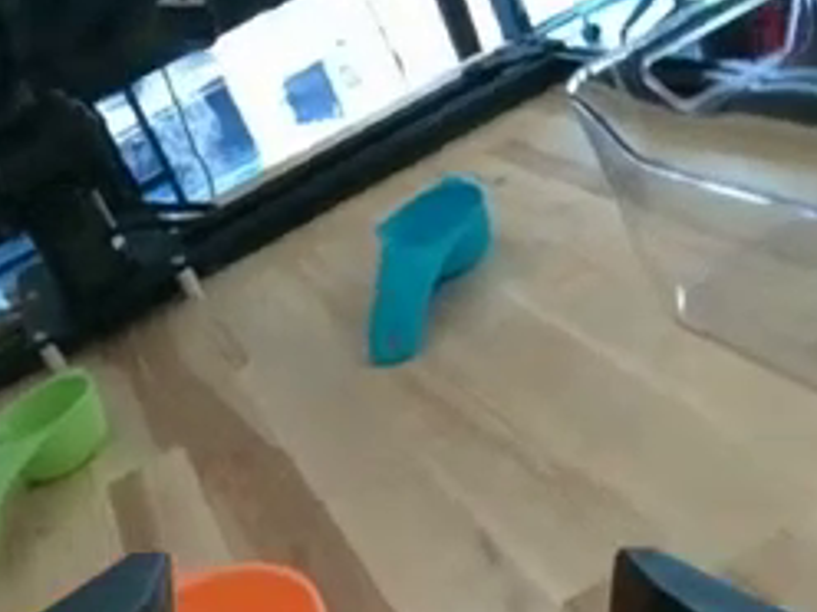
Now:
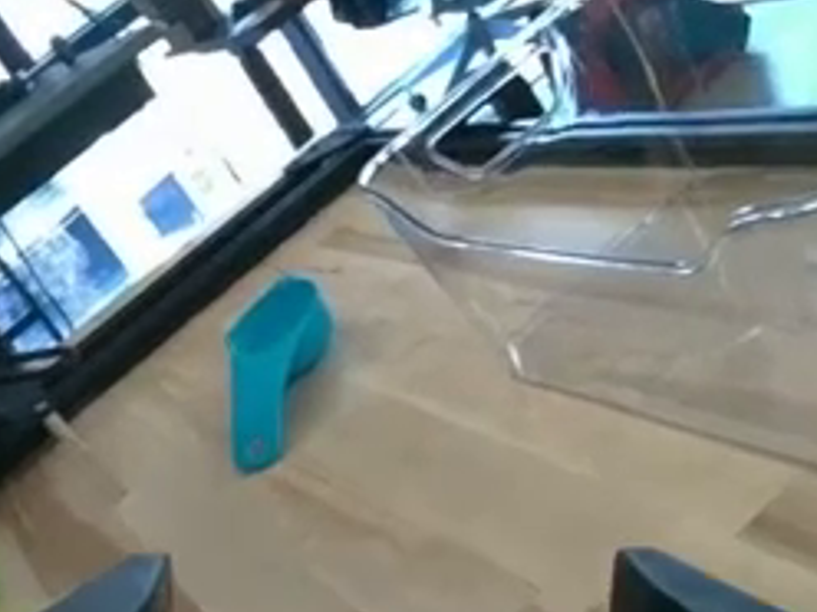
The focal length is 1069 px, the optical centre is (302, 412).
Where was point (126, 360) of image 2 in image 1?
[269, 231]
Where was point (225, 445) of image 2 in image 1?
[360, 334]
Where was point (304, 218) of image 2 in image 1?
[475, 124]
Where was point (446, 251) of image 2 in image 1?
[639, 180]
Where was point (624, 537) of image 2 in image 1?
[772, 504]
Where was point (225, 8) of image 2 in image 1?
out of view
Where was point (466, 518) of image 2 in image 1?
[603, 452]
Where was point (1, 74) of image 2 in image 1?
out of view
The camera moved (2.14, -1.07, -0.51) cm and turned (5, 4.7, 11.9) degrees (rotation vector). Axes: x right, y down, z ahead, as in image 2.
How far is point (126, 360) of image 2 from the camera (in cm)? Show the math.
In image 1: (269, 231)
Lens distortion: small
Corrected for the turn = (269, 231) rotated by (-5, -4.7, -11.9) degrees = (155, 344)
Shift in x = 155 - 126 = 29 px
Pixels from centre = 155 - 302 = -147 px
Depth = (focal length * move right - pixels from centre * move ahead) / shift = (1069 * 2.14 - (-147) * (-0.51)) / 29 = (2287.66 - 74.97) / 29 = 2212.69 / 29 = 76.3 cm
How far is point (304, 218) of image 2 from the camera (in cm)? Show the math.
In image 1: (475, 124)
Lens distortion: small
Corrected for the turn = (475, 124) rotated by (-5, -4.7, -11.9) degrees = (332, 204)
Shift in x = 332 - 304 = 28 px
Pixels from centre = 332 - 302 = 30 px
Depth = (focal length * move right - pixels from centre * move ahead) / shift = (1069 * 2.14 - 30 * (-0.51)) / 28 = (2287.66 - (-15.3)) / 28 = 2302.96 / 28 = 82.2 cm
